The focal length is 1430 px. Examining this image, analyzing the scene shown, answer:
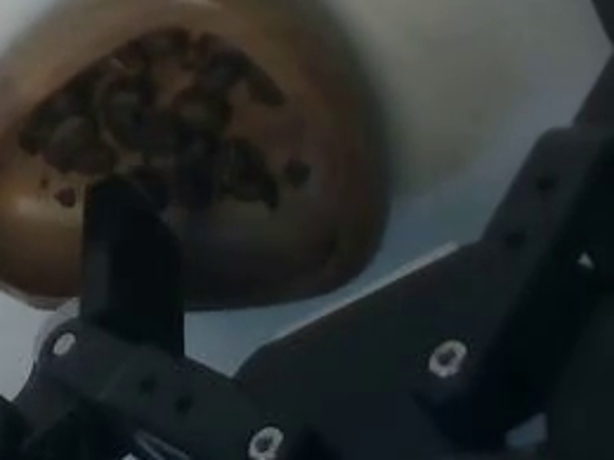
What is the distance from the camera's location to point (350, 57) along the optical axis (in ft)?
0.88

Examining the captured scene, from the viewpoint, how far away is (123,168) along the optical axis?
0.28 meters

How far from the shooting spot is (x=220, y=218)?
0.940ft

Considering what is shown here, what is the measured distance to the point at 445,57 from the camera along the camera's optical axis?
0.27m

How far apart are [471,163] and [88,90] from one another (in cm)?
7.5

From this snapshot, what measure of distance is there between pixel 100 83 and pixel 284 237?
0.160 ft

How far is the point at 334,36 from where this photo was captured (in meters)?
0.27

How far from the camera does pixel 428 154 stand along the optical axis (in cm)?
28.2

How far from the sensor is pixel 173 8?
0.24m

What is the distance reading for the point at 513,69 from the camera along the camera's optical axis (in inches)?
10.55

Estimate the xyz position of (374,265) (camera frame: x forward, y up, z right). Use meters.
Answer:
(0.301, -0.007, 0.014)

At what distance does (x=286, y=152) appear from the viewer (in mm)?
274

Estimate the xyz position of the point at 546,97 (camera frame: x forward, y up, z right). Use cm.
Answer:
(27.1, 2.4, 4.4)

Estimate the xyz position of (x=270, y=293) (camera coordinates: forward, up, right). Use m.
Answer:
(0.288, -0.013, -0.007)

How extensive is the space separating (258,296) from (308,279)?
0.037 ft
